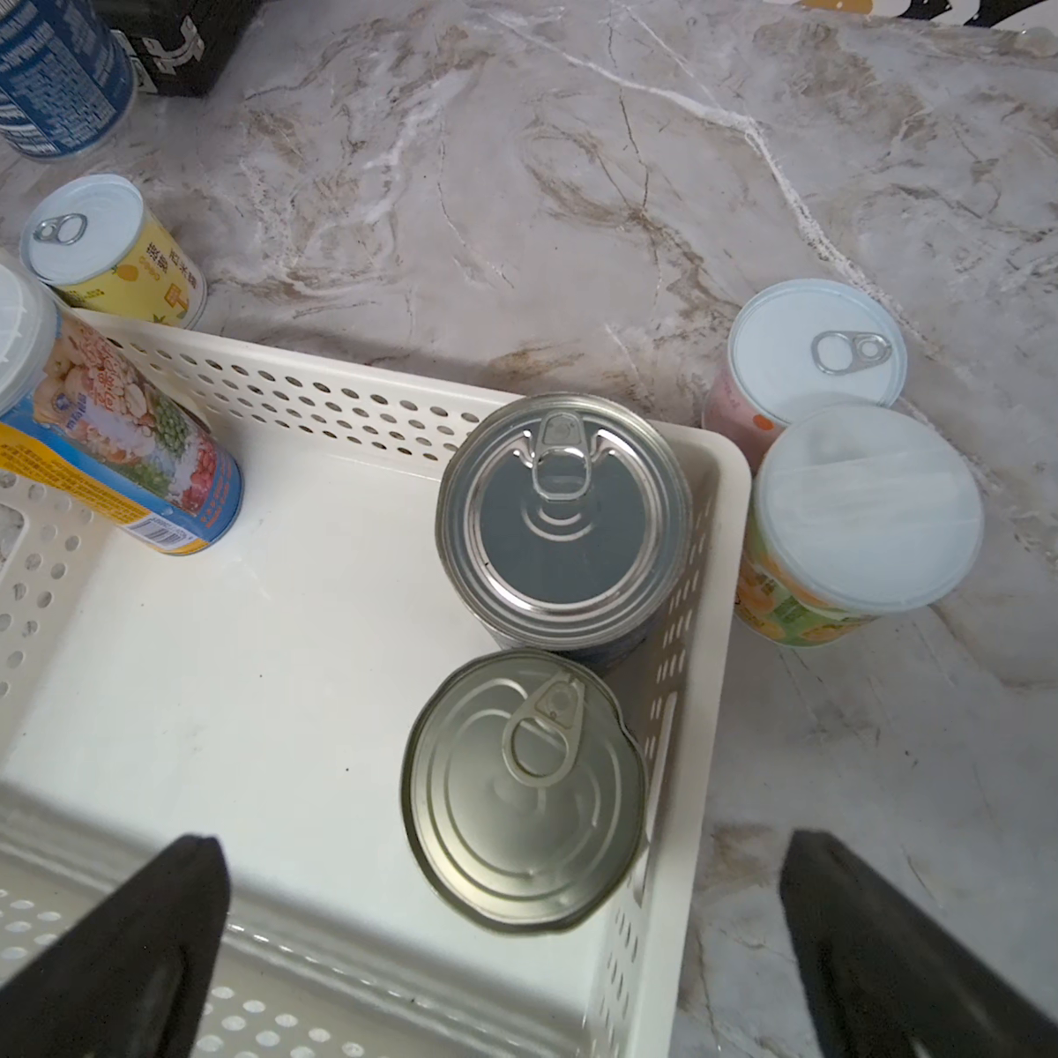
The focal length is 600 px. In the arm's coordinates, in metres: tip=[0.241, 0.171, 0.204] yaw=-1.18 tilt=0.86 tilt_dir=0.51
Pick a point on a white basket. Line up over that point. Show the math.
White basket: pixel (152, 696)
Going straight down, the gripper lands at: (549, 831)
Offset right in the image ≈ -0.212 m
Offset up in the image ≈ 0.050 m
Image right, in the arm's axes = (cos(yaw), sin(yaw)) = (cos(-1.18), sin(-1.18)) = (0.381, -0.925)
Image up, in the arm's axes = (-sin(yaw), cos(yaw)) = (0.925, 0.381)
Move = offset right × image right + offset up × image up = -0.212 × (0.381, -0.925) + 0.050 × (0.925, 0.381) = (-0.035, 0.215) m
Target = tip + move = (0.241, 0.171) + (-0.035, 0.215) = (0.206, 0.386) m
Distance to move = √((-0.035)² + 0.215²) = 0.218 m
Lined up before moving (within 0.02 m)? 0.218 ≥ 0.02, so no
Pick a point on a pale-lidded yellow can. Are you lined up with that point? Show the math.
Pale-lidded yellow can: pixel (100, 248)
Going straight down, the gripper lands at: (549, 831)
Offset right in the image ≈ -0.250 m
Offset up in the image ≈ 0.270 m
Image right, in the arm's axes = (cos(yaw), sin(yaw)) = (cos(-1.18), sin(-1.18)) = (0.381, -0.925)
Image up, in the arm's axes = (-sin(yaw), cos(yaw)) = (0.925, 0.381)
Move = offset right × image right + offset up × image up = -0.250 × (0.381, -0.925) + 0.270 × (0.925, 0.381) = (0.155, 0.334) m
Target = tip + move = (0.241, 0.171) + (0.155, 0.334) = (0.396, 0.505) m
Distance to move = √(0.155² + 0.334²) = 0.368 m
Lined up (within 0.02 m)? 0.368 ≥ 0.02, so no
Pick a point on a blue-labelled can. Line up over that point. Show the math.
Blue-labelled can: pixel (35, 60)
Going straight down, the gripper lands at: (549, 831)
Offset right in the image ≈ -0.265 m
Offset up in the image ≈ 0.339 m
Image right, in the arm's axes = (cos(yaw), sin(yaw)) = (cos(-1.18), sin(-1.18)) = (0.381, -0.925)
Image up, in the arm's axes = (-sin(yaw), cos(yaw)) = (0.925, 0.381)
Move = offset right × image right + offset up × image up = -0.265 × (0.381, -0.925) + 0.339 × (0.925, 0.381) = (0.213, 0.374) m
Target = tip + move = (0.241, 0.171) + (0.213, 0.374) = (0.454, 0.545) m
Distance to move = √(0.213² + 0.374²) = 0.430 m
Lined up before moving (within 0.02 m)? 0.430 ≥ 0.02, so no
